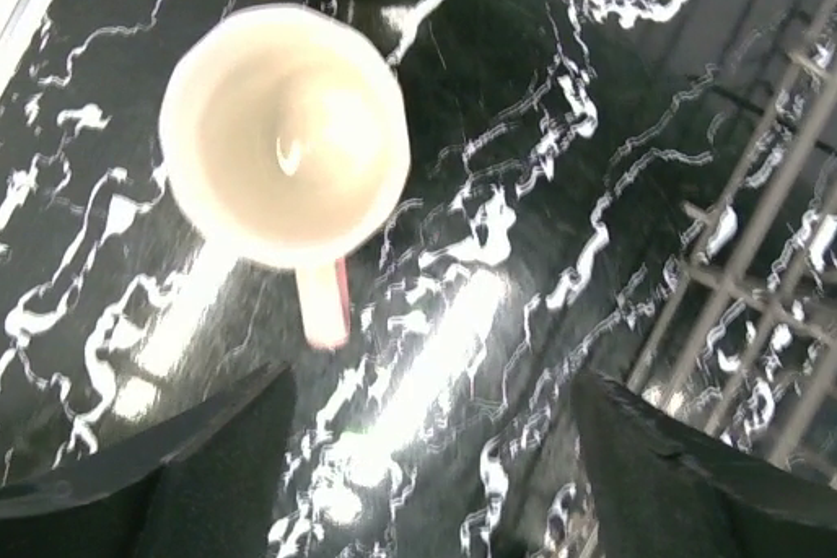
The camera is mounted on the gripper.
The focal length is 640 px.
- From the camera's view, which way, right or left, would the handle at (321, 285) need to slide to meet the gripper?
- Right.
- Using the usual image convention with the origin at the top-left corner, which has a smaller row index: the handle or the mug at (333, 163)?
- The mug.
